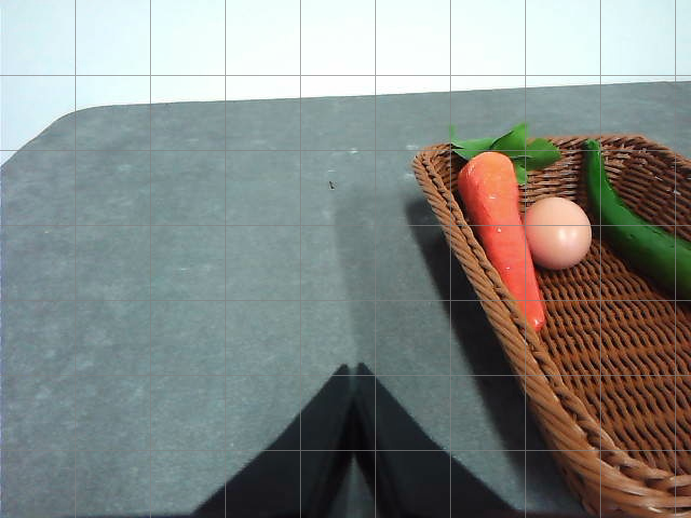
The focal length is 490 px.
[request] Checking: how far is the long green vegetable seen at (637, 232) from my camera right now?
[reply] 331mm
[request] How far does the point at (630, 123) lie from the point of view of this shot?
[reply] 602mm
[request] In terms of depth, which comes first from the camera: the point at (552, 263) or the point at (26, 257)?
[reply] The point at (552, 263)
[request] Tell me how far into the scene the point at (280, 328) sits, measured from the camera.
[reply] 312mm
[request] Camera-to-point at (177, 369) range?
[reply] 284mm
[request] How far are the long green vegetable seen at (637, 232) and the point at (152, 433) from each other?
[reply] 322mm
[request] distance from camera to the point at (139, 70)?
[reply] 671mm
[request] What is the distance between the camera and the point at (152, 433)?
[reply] 250mm
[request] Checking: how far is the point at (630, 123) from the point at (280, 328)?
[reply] 525mm
